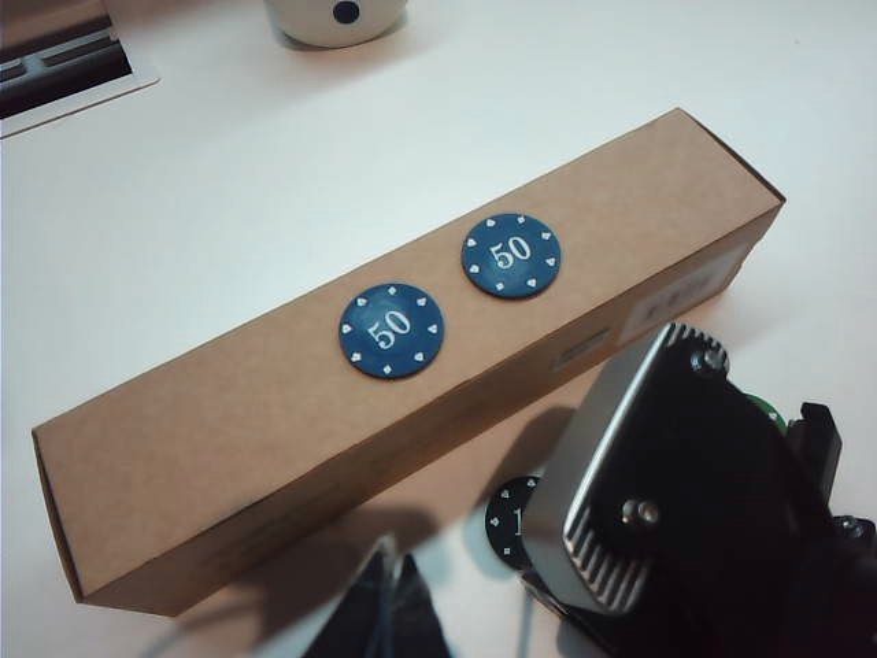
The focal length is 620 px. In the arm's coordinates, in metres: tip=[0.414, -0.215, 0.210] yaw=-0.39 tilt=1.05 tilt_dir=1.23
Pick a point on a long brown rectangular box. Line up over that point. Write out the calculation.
Long brown rectangular box: at (181, 476)
Where the gripper would land: (454, 656)
Offset right in the image: about -0.087 m
Offset up in the image: about 0.048 m
Image right, in the arm's axes = (cos(yaw), sin(yaw)) = (cos(-0.39), sin(-0.39)) = (0.925, -0.380)
Image up, in the arm's axes = (-sin(yaw), cos(yaw)) = (0.380, 0.925)
Move = offset right * image right + offset up * image up = -0.087 * (0.925, -0.380) + 0.048 * (0.380, 0.925) = (-0.062, 0.077) m
Target = tip + move = (0.414, -0.215) + (-0.062, 0.077) = (0.352, -0.138) m
Length of the move = sqrt((-0.062)^2 + 0.077^2) = 0.099 m
Already lined up (within 0.02 m)? 0.099 >= 0.02, so no
